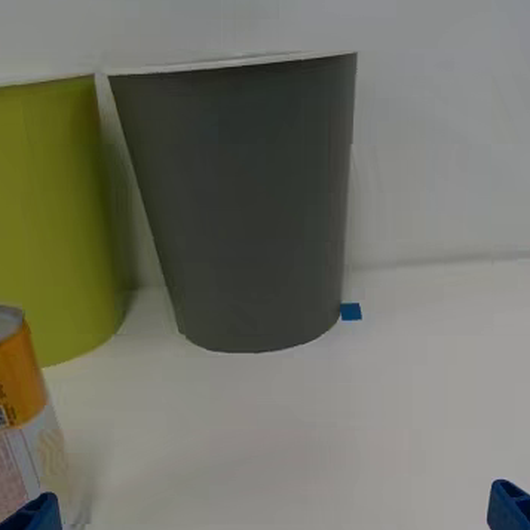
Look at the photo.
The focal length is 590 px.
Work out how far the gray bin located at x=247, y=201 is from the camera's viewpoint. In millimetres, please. 429 millimetres
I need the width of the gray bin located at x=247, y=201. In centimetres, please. 16 centimetres
